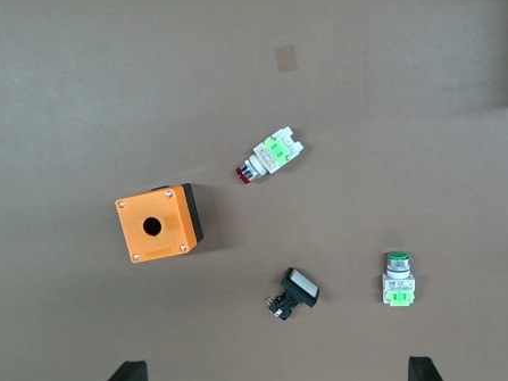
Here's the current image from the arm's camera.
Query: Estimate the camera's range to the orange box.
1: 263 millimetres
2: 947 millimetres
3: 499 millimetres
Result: 3
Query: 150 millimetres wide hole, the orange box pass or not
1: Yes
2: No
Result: 1
